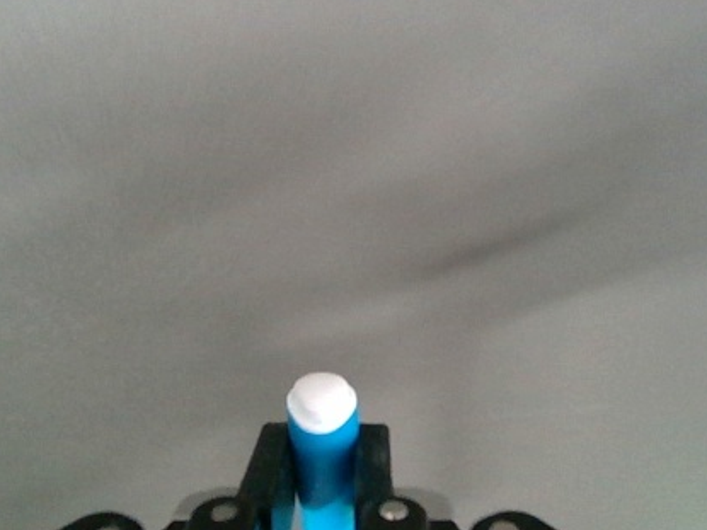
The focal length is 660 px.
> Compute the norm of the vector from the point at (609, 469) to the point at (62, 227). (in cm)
23.0 centimeters
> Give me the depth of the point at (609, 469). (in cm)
27.5 centimeters
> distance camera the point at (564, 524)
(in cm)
29.5 centimeters
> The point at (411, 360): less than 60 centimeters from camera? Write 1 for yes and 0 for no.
1
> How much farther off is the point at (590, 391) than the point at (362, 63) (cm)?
7.4 centimeters
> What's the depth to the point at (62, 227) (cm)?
19.7 centimeters
